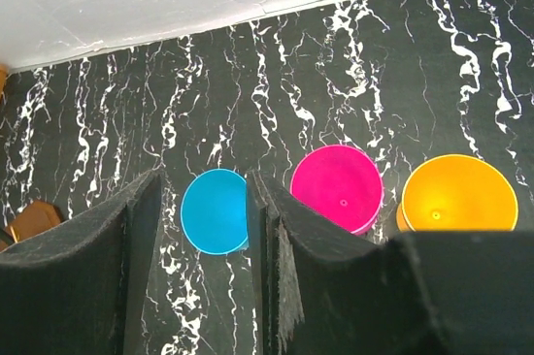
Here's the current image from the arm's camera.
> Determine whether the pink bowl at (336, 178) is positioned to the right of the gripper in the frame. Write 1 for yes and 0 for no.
1
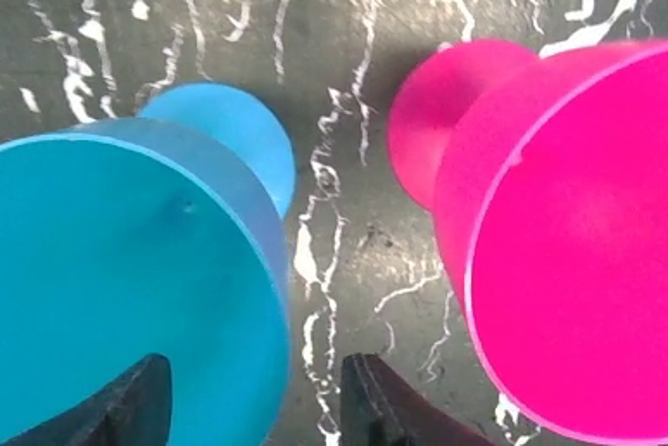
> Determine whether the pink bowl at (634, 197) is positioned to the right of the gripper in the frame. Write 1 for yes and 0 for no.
1
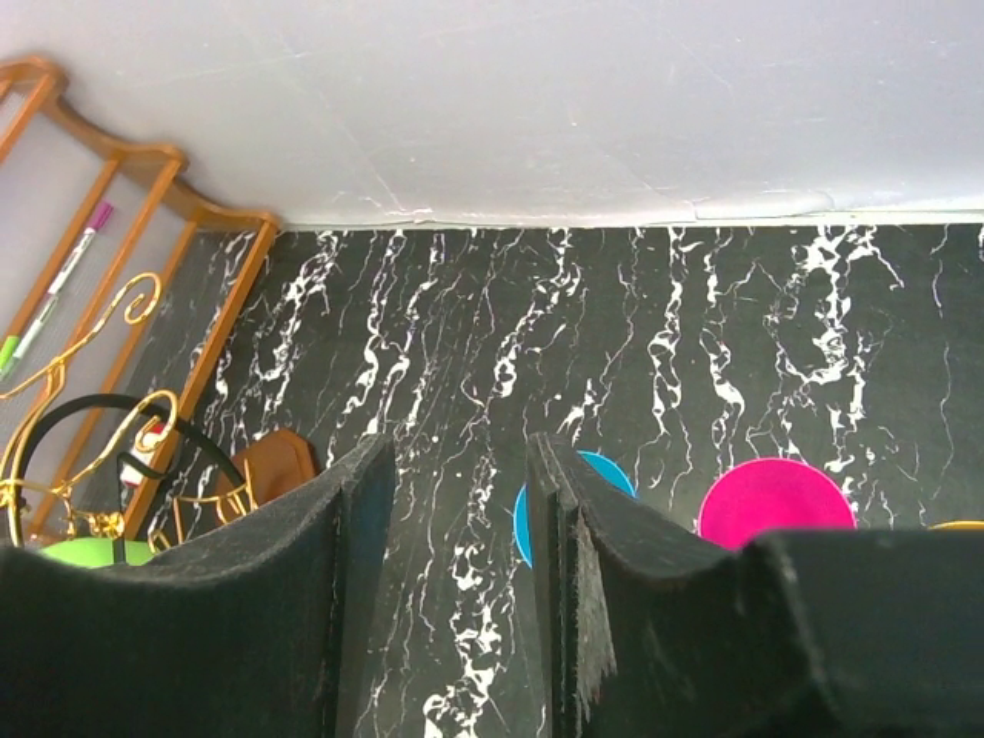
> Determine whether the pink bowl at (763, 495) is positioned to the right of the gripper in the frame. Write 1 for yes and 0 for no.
1
